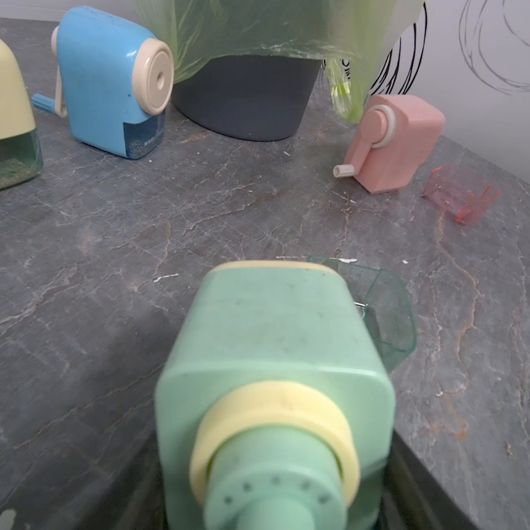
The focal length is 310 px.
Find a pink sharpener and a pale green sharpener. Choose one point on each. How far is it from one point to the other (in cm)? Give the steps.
Pink sharpener: pixel (401, 124), depth ≈ 27.9 cm
Pale green sharpener: pixel (274, 329), depth ≈ 7.1 cm
Offset in the image plane ≈ 17.1 cm
Depth offset = 27.9 - 7.1 = 20.8 cm
Straight-line distance = √(offset in the image plane² + depth offset²) = √(17.1² + 20.8²) = 26.9 cm
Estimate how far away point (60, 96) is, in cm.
24.4
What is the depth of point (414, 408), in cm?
17.2
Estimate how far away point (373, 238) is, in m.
0.273
